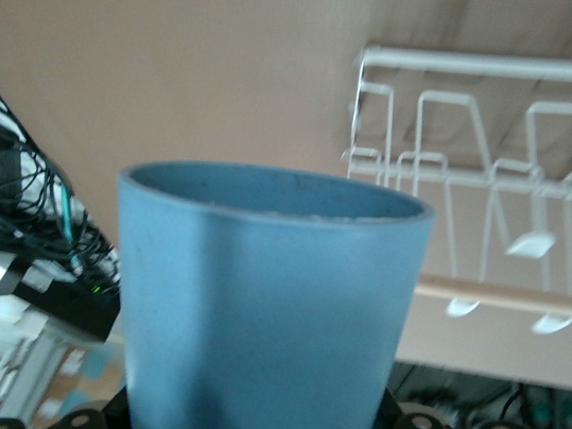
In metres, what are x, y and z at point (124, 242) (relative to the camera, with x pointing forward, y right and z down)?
(0.087, -0.034, 0.006)

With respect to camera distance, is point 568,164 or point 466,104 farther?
point 568,164

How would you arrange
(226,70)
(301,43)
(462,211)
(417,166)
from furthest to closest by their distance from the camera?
(462,211) > (417,166) > (226,70) > (301,43)

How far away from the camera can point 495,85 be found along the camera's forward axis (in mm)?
340

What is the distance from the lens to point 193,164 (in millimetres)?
123

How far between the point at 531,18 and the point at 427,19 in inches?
2.78

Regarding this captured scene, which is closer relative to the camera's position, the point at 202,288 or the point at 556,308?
the point at 202,288

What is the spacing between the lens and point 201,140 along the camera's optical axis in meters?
0.467

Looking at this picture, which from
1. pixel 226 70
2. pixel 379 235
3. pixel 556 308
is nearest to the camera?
pixel 379 235

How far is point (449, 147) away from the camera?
0.401m

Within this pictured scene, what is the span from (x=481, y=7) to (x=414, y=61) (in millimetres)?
57

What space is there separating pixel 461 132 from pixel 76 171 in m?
0.487

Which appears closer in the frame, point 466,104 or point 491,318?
point 466,104

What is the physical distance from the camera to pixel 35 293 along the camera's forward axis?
77.5 cm

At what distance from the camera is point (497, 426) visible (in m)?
0.103

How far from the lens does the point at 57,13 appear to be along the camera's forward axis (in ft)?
1.215

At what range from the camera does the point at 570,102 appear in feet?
1.109

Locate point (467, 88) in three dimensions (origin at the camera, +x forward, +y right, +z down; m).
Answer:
(0.347, 0.152, -0.105)

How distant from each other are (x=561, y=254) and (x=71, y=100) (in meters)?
0.603

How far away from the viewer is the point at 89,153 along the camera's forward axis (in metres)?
0.527

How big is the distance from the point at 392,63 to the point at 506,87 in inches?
3.79

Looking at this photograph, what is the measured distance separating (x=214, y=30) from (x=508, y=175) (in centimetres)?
31.3

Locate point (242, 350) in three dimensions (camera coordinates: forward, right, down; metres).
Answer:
(0.081, -0.009, 0.027)
